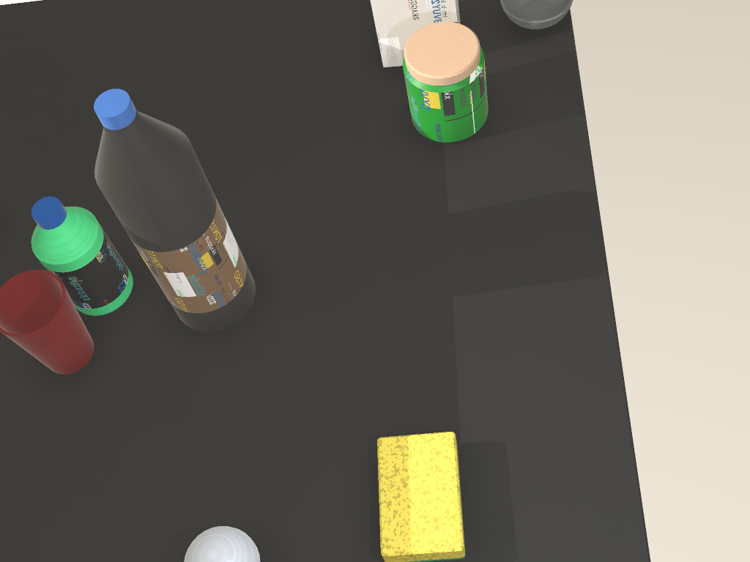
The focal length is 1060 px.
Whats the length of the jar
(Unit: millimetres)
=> 129 mm
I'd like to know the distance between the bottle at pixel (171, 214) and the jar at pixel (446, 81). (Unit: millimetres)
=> 337 mm
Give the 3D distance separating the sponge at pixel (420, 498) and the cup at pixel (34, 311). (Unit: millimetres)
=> 441 mm
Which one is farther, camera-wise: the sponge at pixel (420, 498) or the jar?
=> The jar
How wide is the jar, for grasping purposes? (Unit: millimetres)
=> 85 mm
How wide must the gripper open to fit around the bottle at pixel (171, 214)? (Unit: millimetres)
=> 86 mm
